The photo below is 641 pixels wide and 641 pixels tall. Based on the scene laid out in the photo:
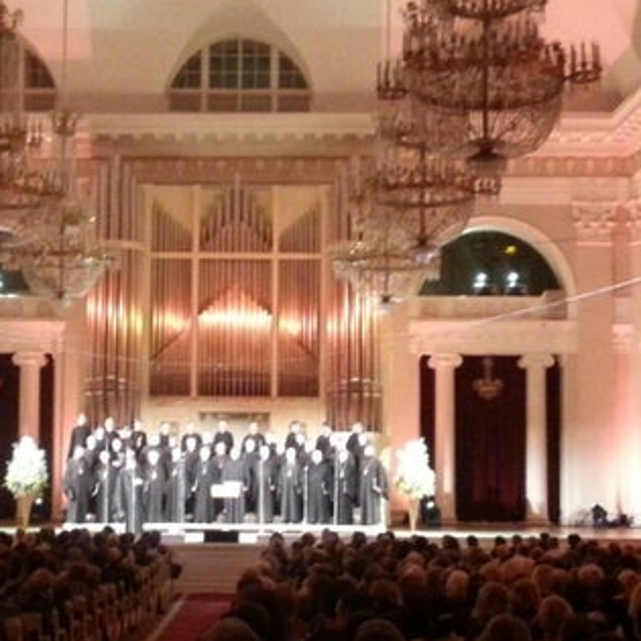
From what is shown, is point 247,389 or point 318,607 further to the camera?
point 247,389

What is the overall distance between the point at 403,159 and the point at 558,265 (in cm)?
1070

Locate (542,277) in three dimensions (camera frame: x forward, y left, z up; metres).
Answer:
(29.50, -4.29, 0.82)

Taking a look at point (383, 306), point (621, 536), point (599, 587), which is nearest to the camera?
point (599, 587)

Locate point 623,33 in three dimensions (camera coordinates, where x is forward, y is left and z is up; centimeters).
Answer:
(2721, -537, 508)

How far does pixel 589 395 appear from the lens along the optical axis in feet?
92.3

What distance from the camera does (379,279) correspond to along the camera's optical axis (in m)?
21.0

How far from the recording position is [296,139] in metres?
28.3

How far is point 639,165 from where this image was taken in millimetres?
27735

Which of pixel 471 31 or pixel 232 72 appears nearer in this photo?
pixel 471 31

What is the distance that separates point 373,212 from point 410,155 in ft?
3.03

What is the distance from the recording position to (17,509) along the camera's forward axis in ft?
90.6

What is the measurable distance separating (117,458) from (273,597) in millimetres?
16996

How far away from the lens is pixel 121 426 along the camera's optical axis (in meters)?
27.1

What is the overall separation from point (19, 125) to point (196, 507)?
9028 millimetres

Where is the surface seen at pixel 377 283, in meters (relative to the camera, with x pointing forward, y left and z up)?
(21.08, -0.79, 0.51)

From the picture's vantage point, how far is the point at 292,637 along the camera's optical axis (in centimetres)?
729

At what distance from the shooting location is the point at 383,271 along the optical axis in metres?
20.2

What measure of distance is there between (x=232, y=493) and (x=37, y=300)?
697 cm

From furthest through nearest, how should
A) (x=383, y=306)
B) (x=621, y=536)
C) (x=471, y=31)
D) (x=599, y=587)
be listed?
1. (x=621, y=536)
2. (x=383, y=306)
3. (x=471, y=31)
4. (x=599, y=587)

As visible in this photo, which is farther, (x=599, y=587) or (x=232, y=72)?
(x=232, y=72)

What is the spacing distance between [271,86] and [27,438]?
8159 mm

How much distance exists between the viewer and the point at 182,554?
67.8 feet
